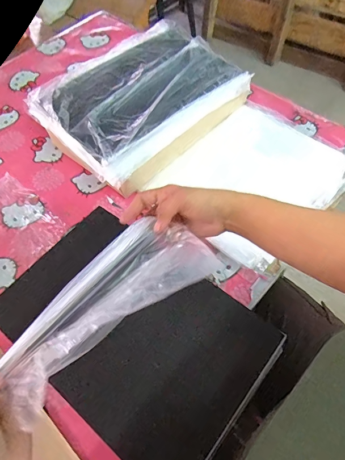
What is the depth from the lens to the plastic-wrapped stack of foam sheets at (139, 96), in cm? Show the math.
Edge pixels: (67, 155), (206, 42)
True size across the view ≈ 38.8 cm
Size in the image = √((206 - 67)² + (155 - 42)²) = 179 px
Focal length ≈ 340 px
Depth = focal length · true size / size in the image = 340 · 38.8 / 179 = 73.7 cm
